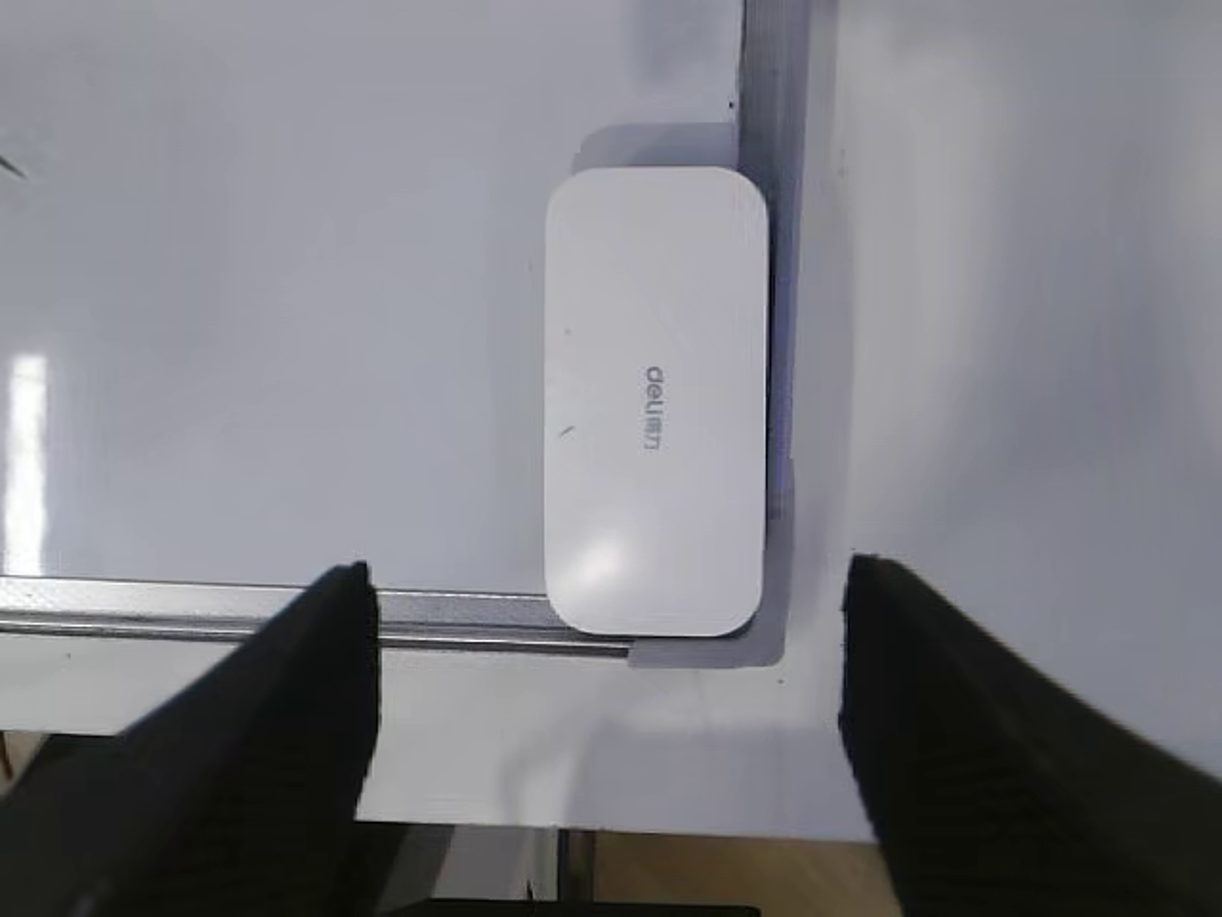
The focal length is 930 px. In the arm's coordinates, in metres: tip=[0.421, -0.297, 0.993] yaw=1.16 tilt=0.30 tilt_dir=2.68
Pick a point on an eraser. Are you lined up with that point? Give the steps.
Eraser: pixel (657, 402)
Going straight down, the gripper lands at: (588, 453)
Gap right in the picture ≈ 0.019 m
Gap up in the picture ≈ 0.015 m
Picture right, in the arm's axes = (cos(yaw), sin(yaw)) = (cos(1.16), sin(1.16)) = (0.399, 0.917)
Picture up, in the arm's axes = (-sin(yaw), cos(yaw)) = (-0.917, 0.399)
Move = gap right × picture right + gap up × picture up = 0.019 × (0.399, 0.917) + 0.015 × (-0.917, 0.399) = (-0.006, 0.023) m
New position = tip + move = (0.421, -0.297) + (-0.006, 0.023) = (0.415, -0.274) m
Distance to move = √((-0.006)² + 0.023²) = 0.024 m
Lined up (within 0.02 m)? 0.024 ≥ 0.02, so no
